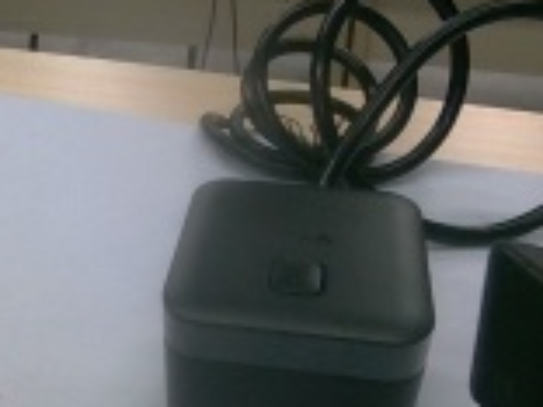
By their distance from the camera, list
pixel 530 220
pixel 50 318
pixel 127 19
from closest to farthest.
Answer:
1. pixel 50 318
2. pixel 530 220
3. pixel 127 19

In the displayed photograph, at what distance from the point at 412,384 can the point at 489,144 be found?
248 mm

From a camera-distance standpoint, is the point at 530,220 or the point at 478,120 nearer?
the point at 530,220

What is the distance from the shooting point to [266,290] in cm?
17.1

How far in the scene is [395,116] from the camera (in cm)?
32.3

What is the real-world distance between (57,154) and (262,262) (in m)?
0.179

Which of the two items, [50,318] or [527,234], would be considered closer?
[50,318]

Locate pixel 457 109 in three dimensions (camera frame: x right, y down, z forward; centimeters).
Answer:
(7.3, -3.8, 32.6)

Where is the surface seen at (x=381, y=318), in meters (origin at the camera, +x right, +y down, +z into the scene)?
(0.022, 0.025, 0.167)

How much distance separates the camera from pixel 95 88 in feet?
1.415

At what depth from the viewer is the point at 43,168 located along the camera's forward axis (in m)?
0.319

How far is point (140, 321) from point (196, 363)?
7.6 centimetres

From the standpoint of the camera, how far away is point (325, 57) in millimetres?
273

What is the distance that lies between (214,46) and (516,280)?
1.431 m

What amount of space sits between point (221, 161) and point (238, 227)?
144 millimetres

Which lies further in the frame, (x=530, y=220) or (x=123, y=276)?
(x=530, y=220)

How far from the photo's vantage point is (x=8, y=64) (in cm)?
45.8

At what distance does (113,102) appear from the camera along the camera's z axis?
0.418 meters

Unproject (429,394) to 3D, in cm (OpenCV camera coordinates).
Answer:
(4.5, 5.6, 22.8)

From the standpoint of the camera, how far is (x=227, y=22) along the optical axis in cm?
146.1

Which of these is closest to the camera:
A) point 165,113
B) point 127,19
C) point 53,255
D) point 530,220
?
point 53,255

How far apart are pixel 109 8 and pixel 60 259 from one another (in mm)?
1296

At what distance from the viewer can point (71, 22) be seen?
4.934 feet
